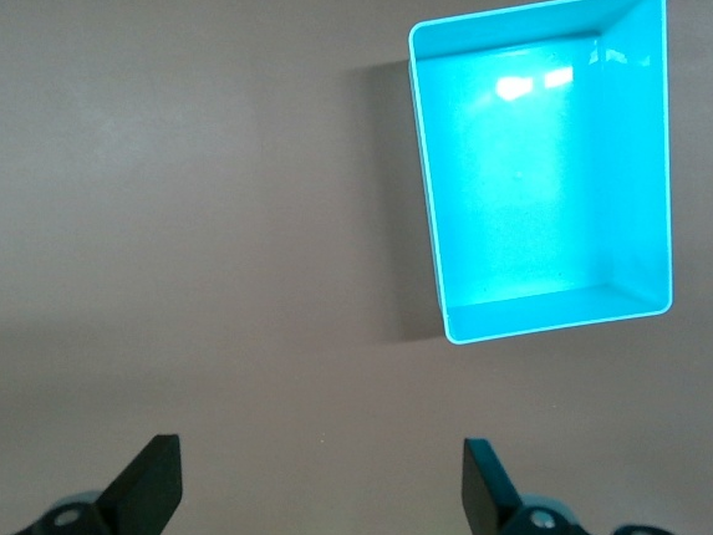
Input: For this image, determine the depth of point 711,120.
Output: Approximately 0.56 m
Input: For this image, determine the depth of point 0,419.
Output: Approximately 0.64 m
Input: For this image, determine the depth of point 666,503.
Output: Approximately 0.65 m
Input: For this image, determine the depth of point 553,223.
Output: Approximately 0.59 m
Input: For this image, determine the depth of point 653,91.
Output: Approximately 0.47 m
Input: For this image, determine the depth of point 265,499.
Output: Approximately 0.66 m
